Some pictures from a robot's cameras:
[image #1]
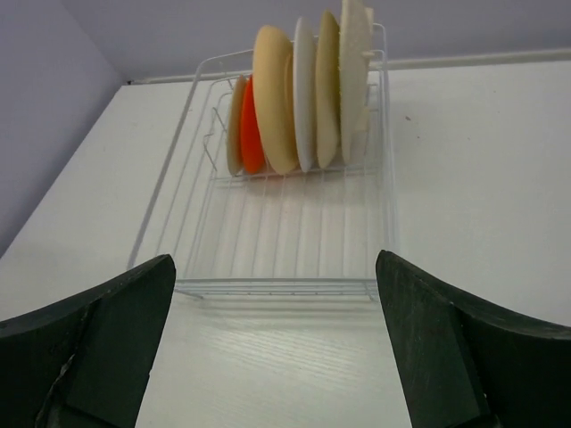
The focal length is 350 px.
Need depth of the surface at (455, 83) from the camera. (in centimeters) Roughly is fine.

55 centimetres

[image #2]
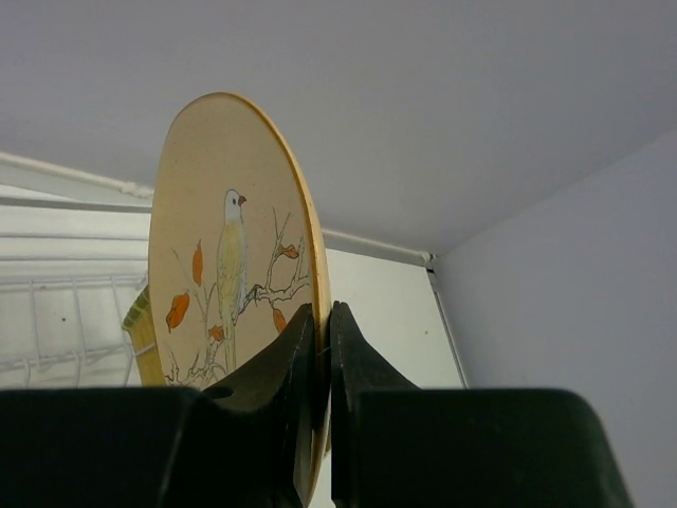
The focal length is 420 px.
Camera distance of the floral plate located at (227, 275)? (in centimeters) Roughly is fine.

20 centimetres

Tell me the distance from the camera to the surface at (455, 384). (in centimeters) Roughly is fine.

67 centimetres

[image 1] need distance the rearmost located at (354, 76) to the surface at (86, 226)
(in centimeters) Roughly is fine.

53 centimetres

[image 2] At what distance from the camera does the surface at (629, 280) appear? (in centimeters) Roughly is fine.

58 centimetres

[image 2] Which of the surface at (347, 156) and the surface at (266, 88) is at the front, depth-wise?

the surface at (266, 88)

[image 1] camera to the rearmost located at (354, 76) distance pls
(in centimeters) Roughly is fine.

38 centimetres

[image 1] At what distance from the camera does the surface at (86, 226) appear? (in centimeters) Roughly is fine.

63 centimetres

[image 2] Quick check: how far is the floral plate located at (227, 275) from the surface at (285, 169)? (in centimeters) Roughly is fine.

7 centimetres

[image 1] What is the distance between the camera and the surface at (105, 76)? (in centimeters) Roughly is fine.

88 centimetres

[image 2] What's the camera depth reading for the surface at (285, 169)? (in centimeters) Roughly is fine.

16 centimetres

